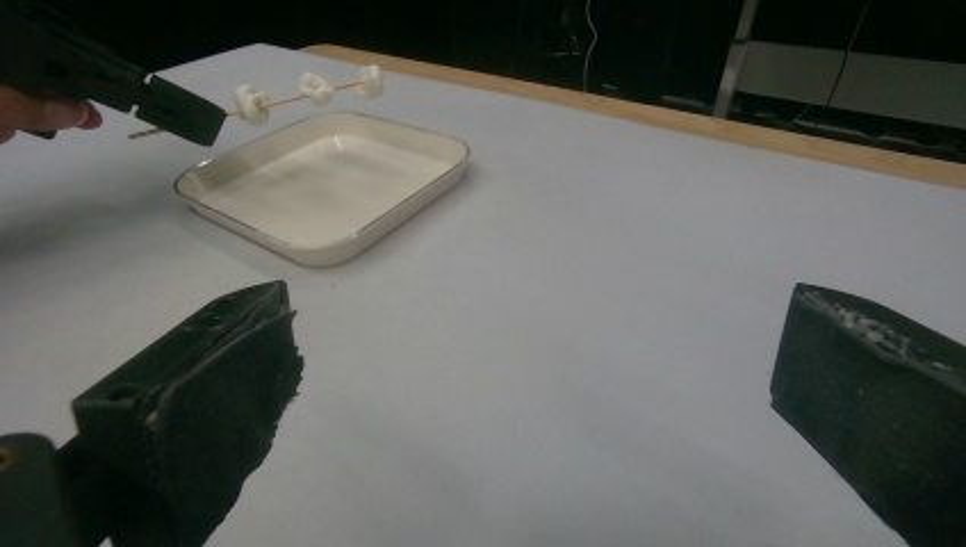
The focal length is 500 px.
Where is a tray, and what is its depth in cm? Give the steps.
Location: (313, 188)
Edges: (231, 229), (450, 137)
Size in pixels = sqrt((450 - 231)^2 + (229 - 137)^2) = 238 px
Real size: about 15.6 cm
Depth = focal length * real size / size in pixels = 500 * 15.6 / 238 = 32.8 cm
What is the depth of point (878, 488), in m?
0.068
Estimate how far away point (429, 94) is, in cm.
47.7
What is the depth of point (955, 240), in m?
0.271
